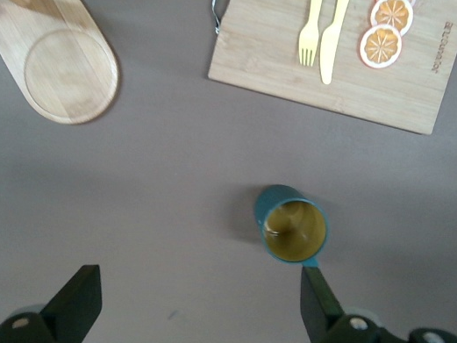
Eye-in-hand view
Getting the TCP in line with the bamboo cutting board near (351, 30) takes 19 cm right and 21 cm up.
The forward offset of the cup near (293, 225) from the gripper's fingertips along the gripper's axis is 33 cm.
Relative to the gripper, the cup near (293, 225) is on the right.
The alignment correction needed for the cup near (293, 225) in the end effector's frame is 12 cm right and 7 cm down.
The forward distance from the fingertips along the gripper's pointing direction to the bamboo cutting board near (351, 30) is 32 cm.
